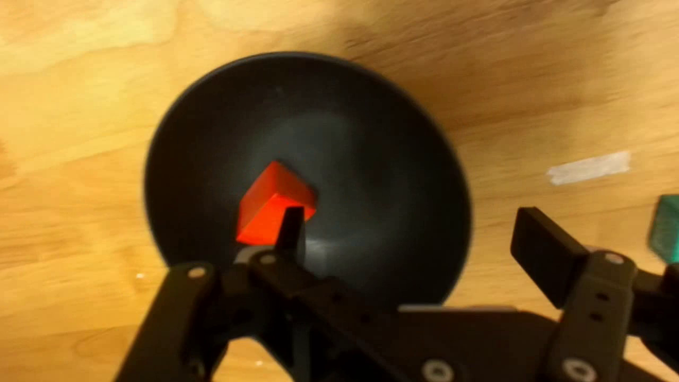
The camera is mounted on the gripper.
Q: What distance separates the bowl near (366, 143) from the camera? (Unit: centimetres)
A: 23.7 cm.
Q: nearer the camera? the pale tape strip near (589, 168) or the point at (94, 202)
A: The pale tape strip near (589, 168) is closest.
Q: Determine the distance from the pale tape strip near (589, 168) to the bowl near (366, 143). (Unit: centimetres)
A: That's roughly 12.8 cm.
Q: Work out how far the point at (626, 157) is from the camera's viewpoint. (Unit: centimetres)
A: Around 21.7 cm.
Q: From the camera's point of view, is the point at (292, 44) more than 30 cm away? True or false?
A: False
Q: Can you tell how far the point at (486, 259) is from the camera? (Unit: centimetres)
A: About 25.8 cm from the camera.
